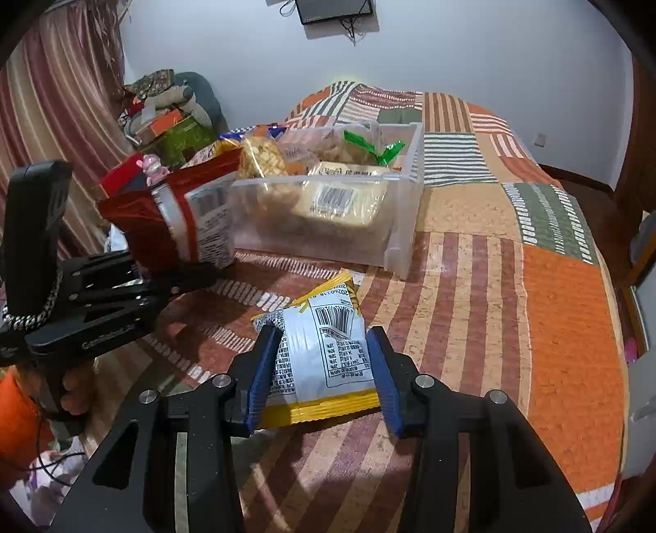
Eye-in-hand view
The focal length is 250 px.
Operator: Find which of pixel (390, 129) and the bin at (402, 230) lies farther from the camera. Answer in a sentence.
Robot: Pixel (390, 129) lies farther out.
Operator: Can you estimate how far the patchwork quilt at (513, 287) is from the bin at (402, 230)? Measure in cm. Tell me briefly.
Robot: Around 9.3 centimetres.
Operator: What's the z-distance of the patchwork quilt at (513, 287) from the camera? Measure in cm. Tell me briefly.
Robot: 14.1 centimetres or so.
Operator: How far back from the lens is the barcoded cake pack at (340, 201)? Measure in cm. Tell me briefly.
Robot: Close to 15.3 centimetres.
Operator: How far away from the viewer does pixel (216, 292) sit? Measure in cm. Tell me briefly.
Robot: 19.5 centimetres from the camera.
